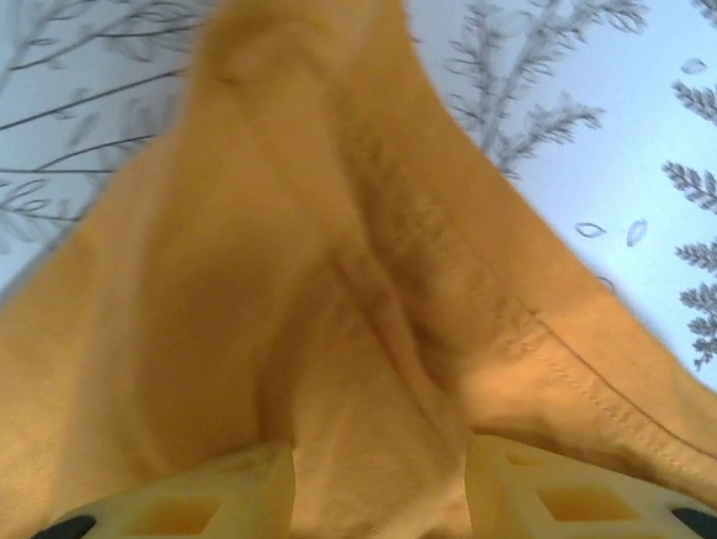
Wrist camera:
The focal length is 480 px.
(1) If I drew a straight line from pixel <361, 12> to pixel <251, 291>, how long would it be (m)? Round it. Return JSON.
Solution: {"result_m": 0.06}
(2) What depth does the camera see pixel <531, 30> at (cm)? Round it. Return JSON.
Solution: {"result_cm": 10}
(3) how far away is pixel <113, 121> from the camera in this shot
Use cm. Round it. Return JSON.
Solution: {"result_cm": 10}
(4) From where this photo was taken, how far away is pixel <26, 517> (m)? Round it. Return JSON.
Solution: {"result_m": 0.11}
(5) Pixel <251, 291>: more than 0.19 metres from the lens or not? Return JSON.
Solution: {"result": false}
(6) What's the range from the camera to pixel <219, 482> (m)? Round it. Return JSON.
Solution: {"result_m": 0.07}
